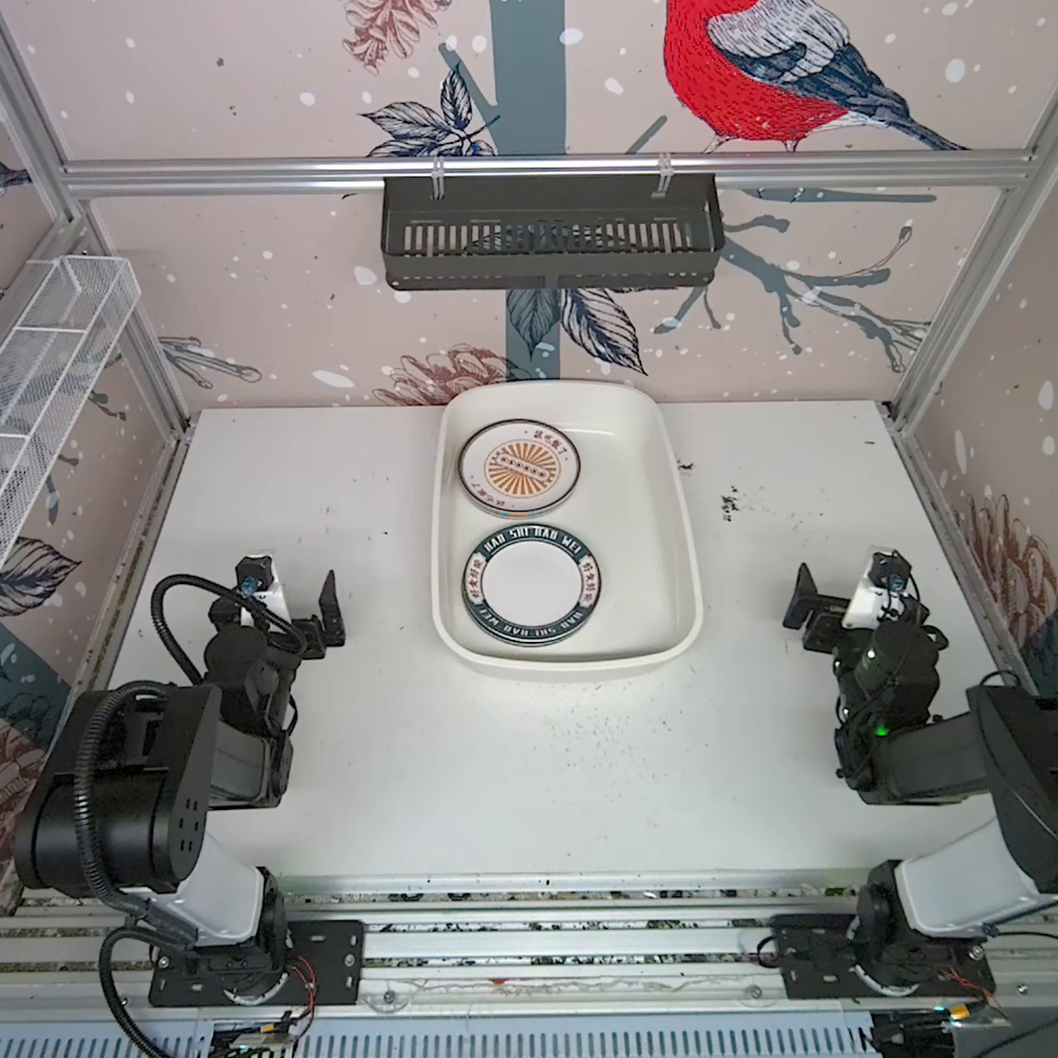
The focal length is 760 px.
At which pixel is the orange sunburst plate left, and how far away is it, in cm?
(511, 469), 113.3 cm
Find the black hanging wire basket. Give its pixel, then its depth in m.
(437, 232), 0.956 m
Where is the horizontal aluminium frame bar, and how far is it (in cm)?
(542, 172), 92.7 cm
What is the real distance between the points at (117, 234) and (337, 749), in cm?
73.8
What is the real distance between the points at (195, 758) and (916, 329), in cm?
113.7
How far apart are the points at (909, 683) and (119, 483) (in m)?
1.07
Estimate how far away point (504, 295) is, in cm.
111.8
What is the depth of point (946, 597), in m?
1.03
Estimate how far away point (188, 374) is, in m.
1.22
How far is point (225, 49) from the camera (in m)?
0.86
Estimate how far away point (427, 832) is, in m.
0.83
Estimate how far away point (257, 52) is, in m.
0.87
